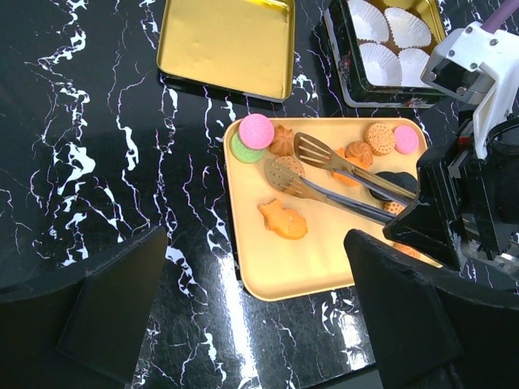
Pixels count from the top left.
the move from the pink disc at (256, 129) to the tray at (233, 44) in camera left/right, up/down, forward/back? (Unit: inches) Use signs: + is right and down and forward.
(-1.3, -4.9, 1.6)
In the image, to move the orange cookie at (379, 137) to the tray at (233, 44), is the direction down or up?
up
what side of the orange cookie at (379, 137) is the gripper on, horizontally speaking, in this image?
left
